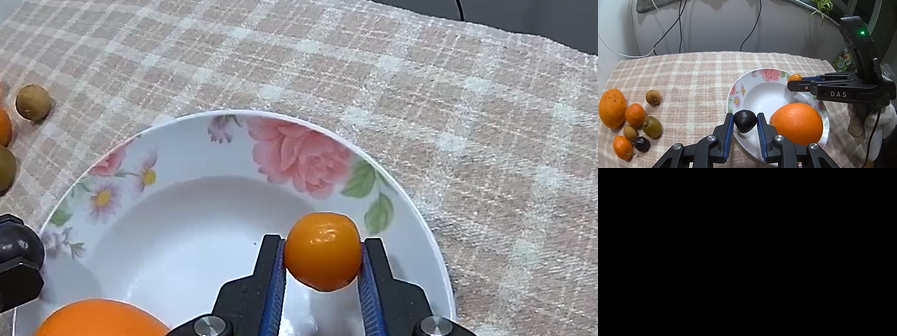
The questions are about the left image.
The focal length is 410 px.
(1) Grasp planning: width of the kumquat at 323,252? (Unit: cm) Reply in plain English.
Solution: The kumquat at 323,252 is approximately 2.2 cm in width.
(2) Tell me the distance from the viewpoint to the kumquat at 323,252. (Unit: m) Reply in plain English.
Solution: Seen from the camera, the kumquat at 323,252 lies at a depth of 0.109 m.
